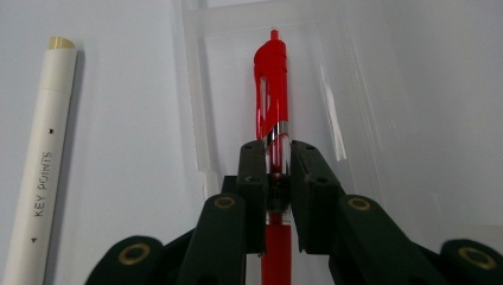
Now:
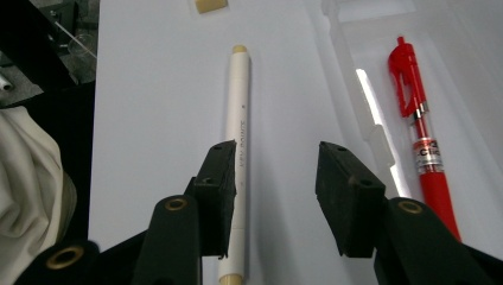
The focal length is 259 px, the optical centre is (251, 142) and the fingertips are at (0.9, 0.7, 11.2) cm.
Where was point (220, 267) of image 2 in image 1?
out of view
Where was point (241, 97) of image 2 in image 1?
[49, 118]
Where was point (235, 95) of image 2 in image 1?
[42, 115]
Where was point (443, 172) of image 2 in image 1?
[287, 225]
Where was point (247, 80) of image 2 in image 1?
[65, 90]
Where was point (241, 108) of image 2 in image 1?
[47, 134]
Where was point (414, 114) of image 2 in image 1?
[268, 137]
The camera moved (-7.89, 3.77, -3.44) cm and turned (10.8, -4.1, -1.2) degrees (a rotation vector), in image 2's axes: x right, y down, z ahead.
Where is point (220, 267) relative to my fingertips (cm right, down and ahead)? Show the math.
Same point in image 1: out of view, so can't triangulate
Depth by eye ≈ 12.6 cm
Right of the camera = (x − centre x) × depth ÷ focal length = (220 − 251) × 12.6 ÷ 259 = -1.5 cm
Down from the camera = (y − centre y) × depth ÷ focal length = (267 − 142) × 12.6 ÷ 259 = 6.1 cm
From the fingertips = (right, down, depth) − fingertips = (-1.5, 6.1, 12.6) − (0.9, 0.7, 11.2) = (-2.4, 5.4, 1.4) cm
Is that point where the fingertips would close? no
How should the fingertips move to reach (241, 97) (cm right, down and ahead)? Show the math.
Same point in image 1: (49, 118)
Lens distortion: small
Corrected for the turn = (49, 118) rotated by (-10.8, 4.1, 1.2) degrees = (77, 163)
Parallax in x = 77 − 241 = -164 px
Pixels from centre = 77 − 251 = -174 px
Depth = (focal length × move right − pixels from centre × move ahead) ÷ parallax = (259 × (-7.89) − (-174) × (-3.44)) ÷ (-164) = (-2043.51 − 598.56) ÷ (-164) = -2642.07 ÷ (-164) = 16.1 cm
Right of the camera = (x − centre x) × depth ÷ focal length = (241 − 251) × 16.1 ÷ 259 = -0.6 cm
Down from the camera = (y − centre y) × depth ÷ focal length = (97 − 142) × 16.1 ÷ 259 = -2.8 cm
From the fingertips = (right, down, depth) − fingertips = (-0.6, -2.8, 16.1) − (0.9, 0.7, 11.2) = (-1.5, -3.5, 4.9) cm
Is that point where the fingertips would close? no
